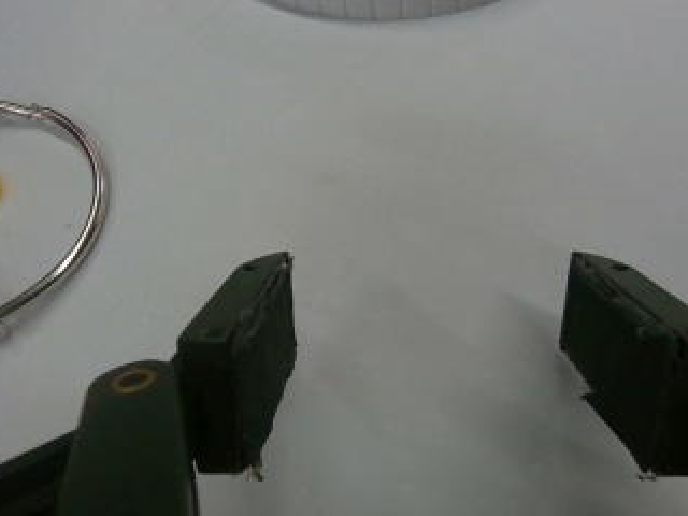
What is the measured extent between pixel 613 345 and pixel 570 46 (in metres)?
0.121

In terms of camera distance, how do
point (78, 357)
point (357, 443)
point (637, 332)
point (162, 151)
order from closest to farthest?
point (637, 332) < point (357, 443) < point (78, 357) < point (162, 151)

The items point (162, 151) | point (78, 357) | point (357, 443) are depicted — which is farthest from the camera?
point (162, 151)

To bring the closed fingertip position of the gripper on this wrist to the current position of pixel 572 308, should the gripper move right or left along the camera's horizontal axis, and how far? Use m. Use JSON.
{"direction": "right", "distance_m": 0.024}

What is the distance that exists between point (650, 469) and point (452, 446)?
1.78 inches

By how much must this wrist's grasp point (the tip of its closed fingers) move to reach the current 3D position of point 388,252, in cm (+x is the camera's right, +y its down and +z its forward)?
(-0.7, -0.8, 1.6)

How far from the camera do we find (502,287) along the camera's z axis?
0.386ft

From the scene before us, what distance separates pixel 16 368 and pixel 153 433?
0.097 metres

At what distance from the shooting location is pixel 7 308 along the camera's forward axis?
0.130 meters

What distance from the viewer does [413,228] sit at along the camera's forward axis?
0.424ft

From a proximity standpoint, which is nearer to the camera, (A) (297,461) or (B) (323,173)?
(A) (297,461)

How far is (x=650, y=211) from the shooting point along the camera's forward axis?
0.121 m

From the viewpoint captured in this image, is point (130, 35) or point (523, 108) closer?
point (523, 108)

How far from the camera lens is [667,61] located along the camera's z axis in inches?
5.60

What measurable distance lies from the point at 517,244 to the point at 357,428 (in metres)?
0.063

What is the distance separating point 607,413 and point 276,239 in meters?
0.092

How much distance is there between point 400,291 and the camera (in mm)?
122

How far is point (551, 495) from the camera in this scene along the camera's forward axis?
9.6 centimetres

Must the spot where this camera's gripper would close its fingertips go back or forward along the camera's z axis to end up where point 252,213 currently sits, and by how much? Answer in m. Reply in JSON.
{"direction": "forward", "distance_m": 0.028}

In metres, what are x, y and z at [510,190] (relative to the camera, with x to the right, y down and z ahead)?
(0.048, -0.019, 0.130)

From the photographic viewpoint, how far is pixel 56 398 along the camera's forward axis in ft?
0.403

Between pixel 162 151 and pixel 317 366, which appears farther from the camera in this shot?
pixel 162 151

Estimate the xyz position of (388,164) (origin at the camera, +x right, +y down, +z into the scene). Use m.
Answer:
(0.014, -0.028, 0.140)

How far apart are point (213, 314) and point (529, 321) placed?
0.078 m

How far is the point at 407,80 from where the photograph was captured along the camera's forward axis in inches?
6.07

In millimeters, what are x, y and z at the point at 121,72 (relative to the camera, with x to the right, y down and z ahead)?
(-79, -67, 175)

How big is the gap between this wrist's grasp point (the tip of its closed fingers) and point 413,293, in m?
0.010
